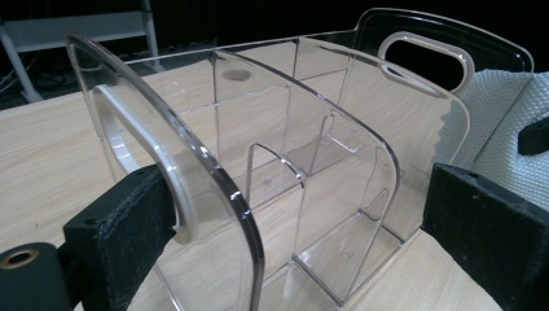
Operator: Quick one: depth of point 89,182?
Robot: 25.4 cm
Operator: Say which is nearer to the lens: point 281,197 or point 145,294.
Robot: point 145,294
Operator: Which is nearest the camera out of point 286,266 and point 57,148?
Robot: point 286,266
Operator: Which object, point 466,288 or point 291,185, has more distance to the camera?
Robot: point 291,185
